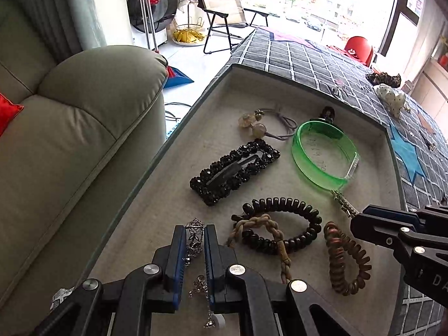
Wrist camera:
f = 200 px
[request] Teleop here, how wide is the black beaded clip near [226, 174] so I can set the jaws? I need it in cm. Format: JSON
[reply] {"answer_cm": 3}
